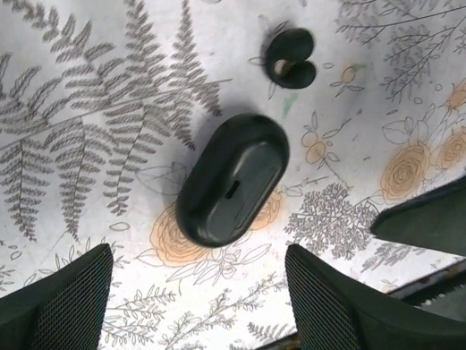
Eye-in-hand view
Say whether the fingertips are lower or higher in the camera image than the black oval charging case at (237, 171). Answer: lower
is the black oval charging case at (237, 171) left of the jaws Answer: nope
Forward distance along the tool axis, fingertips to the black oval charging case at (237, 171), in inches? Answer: 1.3 inches
